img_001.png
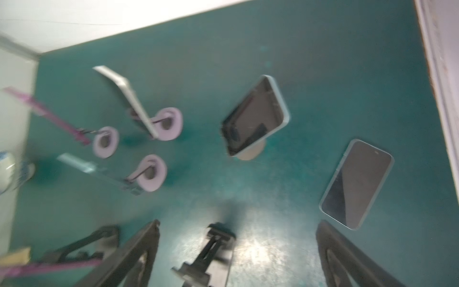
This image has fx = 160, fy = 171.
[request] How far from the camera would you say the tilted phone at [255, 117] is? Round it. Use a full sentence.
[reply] In camera coordinates, the tilted phone at [255, 117] has a depth of 10 inches.
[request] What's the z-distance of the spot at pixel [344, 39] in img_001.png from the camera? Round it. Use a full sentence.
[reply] From where the picture was taken, the spot at pixel [344, 39] in img_001.png is about 14 inches away.
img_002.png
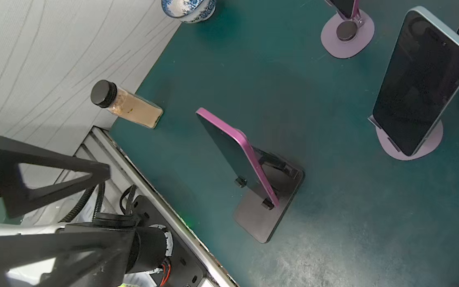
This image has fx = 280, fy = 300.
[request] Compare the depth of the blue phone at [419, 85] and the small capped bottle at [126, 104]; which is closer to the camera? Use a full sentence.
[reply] For the blue phone at [419, 85] versus the small capped bottle at [126, 104], closer to the camera is the blue phone.
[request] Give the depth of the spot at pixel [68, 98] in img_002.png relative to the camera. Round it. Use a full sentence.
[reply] The distance between the lens and the spot at pixel [68, 98] in img_002.png is 25 inches.
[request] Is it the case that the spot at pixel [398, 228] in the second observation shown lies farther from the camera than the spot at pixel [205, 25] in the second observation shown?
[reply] No.
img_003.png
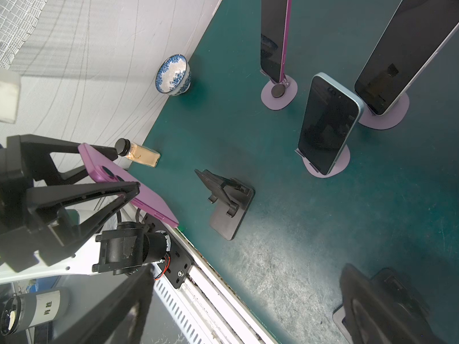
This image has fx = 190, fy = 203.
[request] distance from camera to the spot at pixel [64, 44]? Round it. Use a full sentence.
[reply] The spot at pixel [64, 44] has a depth from the camera of 18 inches.
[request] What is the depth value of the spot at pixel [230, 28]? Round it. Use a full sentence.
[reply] Measured from the camera, the spot at pixel [230, 28] is 23 inches away.
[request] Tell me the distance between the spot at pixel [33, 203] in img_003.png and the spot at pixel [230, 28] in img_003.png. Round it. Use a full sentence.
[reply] In the real scene, the spot at pixel [33, 203] in img_003.png and the spot at pixel [230, 28] in img_003.png are separated by 25 inches, point to point.
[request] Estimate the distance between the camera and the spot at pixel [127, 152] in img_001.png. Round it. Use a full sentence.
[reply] Seen from the camera, the spot at pixel [127, 152] in img_001.png lies at a depth of 18 inches.
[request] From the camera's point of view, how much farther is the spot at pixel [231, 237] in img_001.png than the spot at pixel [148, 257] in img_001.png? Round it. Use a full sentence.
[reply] Taking the spot at pixel [148, 257] in img_001.png as the reference, the spot at pixel [231, 237] in img_001.png is farther away by 10 inches.
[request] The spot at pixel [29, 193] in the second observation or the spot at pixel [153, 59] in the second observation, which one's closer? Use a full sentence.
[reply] Between the spot at pixel [153, 59] in the second observation and the spot at pixel [29, 193] in the second observation, the one that comes first in depth is the spot at pixel [29, 193] in the second observation.
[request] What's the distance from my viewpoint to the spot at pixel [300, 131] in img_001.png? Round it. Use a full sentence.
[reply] The estimated depth of the spot at pixel [300, 131] in img_001.png from the camera is 14 inches.
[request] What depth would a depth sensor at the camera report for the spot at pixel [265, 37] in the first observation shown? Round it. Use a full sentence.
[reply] The spot at pixel [265, 37] in the first observation shown has a depth from the camera of 16 inches.
